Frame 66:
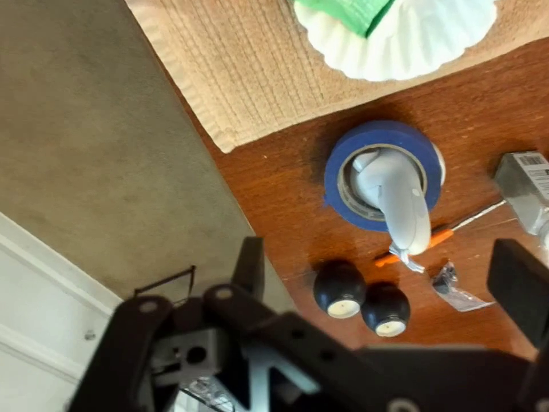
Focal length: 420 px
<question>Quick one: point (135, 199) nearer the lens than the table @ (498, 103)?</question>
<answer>Nope</answer>
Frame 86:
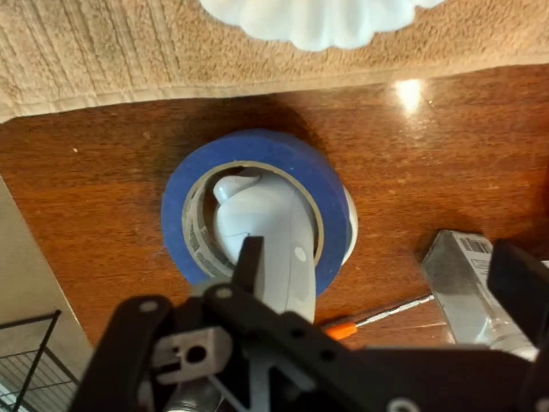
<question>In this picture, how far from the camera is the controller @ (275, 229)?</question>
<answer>218 millimetres</answer>
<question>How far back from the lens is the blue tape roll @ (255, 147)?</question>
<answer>221 millimetres</answer>
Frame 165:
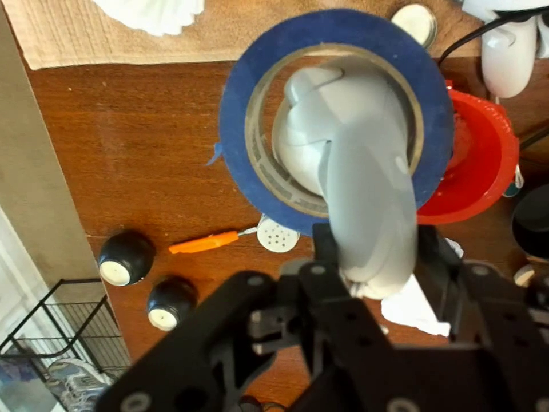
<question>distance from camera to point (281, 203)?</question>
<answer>199 millimetres</answer>
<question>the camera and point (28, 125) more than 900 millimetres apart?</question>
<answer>Yep</answer>
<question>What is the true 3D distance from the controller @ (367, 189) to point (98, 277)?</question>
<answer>1784 millimetres</answer>
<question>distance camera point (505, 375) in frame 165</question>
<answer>75 millimetres</answer>
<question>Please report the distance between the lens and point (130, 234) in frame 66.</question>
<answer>1549 millimetres</answer>
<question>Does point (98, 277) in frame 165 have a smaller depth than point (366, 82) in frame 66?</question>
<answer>Nope</answer>
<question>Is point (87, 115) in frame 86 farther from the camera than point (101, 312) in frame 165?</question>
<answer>Nope</answer>
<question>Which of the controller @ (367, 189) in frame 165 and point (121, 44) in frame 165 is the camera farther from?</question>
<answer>Point (121, 44) in frame 165</answer>
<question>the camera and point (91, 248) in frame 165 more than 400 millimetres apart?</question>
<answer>Yep</answer>
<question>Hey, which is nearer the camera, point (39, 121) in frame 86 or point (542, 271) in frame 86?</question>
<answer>Point (542, 271) in frame 86</answer>
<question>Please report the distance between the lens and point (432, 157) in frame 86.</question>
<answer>275 millimetres</answer>
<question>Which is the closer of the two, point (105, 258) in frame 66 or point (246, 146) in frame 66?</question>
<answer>Point (246, 146) in frame 66</answer>
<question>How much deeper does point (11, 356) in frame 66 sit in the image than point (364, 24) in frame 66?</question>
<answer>1021 millimetres</answer>
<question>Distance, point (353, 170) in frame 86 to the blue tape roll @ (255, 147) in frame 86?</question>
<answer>85 millimetres</answer>
